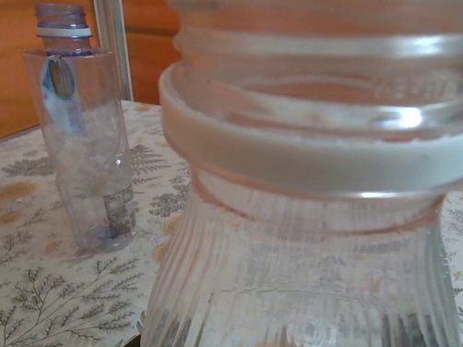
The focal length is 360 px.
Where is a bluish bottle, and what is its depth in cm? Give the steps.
Position in the image: (77, 134)
Opposite edges: (60, 5), (109, 249)
Apparent size = sqrt((109 - 60)**2 + (249 - 5)**2) = 249 px
Actual size ~ 17.9 cm
Distance = focal length * actual size / apparent size = 360 * 17.9 / 249 = 25.9 cm
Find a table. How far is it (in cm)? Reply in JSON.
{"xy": [39, 302], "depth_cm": 25.1}
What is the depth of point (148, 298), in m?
0.262
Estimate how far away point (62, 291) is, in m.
0.261
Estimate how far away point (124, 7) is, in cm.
66.0
